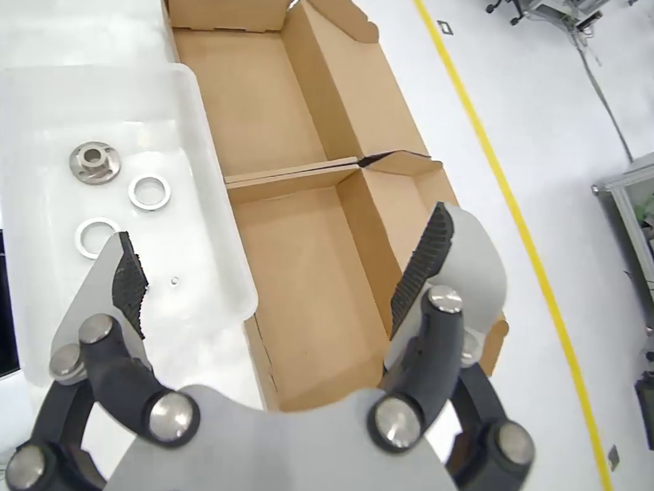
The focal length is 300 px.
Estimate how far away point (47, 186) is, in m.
0.350
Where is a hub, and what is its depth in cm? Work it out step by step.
Pixel: (93, 165)
Opposite edges: (85, 143), (105, 184)
Span in the image = sqrt((105 - 85)**2 + (184 - 143)**2) = 46 px
Real span ~ 5.2 cm
Distance from the camera = focal length * real span / span in the image = 300 * 5.2 / 46 = 33.9 cm
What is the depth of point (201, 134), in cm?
34.1
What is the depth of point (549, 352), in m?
1.553
